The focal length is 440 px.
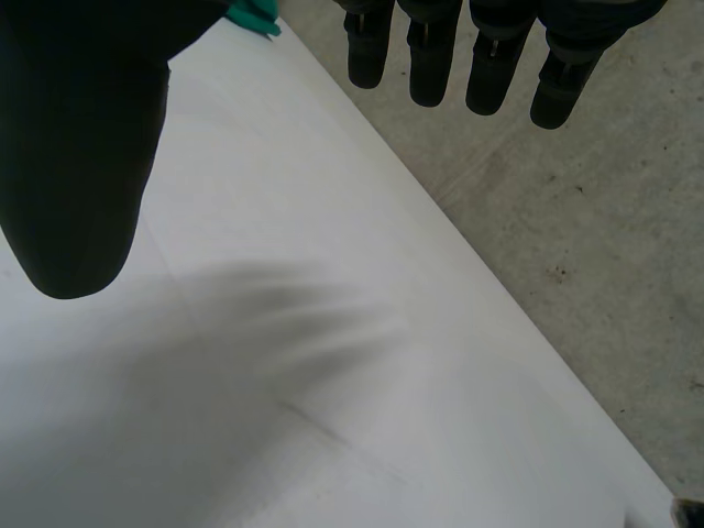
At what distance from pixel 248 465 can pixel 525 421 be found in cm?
28.2

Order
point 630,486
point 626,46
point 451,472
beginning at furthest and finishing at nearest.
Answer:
point 626,46 → point 630,486 → point 451,472

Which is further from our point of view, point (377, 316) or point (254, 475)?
point (377, 316)

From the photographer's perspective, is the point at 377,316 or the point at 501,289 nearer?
the point at 377,316

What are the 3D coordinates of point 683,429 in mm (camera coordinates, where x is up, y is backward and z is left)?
(-209, -531, -415)

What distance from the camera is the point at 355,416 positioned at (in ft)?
0.75

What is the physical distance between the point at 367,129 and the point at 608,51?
1.176ft

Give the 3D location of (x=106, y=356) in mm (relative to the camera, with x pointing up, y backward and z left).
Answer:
(-36, -159, 90)

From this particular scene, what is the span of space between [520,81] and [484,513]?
59.3cm

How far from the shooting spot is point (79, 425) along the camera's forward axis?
13.8 centimetres

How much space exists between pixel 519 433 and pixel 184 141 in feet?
1.11

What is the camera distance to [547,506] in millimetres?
299

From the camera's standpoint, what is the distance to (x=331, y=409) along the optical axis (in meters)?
0.22

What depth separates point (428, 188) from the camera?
72.2 cm

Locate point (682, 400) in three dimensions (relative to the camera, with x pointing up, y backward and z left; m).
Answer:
(-0.174, -0.532, -0.414)

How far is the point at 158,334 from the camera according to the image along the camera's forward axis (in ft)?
0.59

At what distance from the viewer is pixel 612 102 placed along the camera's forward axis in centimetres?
57.4

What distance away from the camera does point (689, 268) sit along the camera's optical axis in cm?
52.8

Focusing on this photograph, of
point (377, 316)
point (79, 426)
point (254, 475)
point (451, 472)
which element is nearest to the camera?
point (79, 426)

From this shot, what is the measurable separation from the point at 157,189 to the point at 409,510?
0.707 feet

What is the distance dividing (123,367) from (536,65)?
671mm

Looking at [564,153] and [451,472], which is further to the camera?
[564,153]

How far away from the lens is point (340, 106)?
70.1 cm
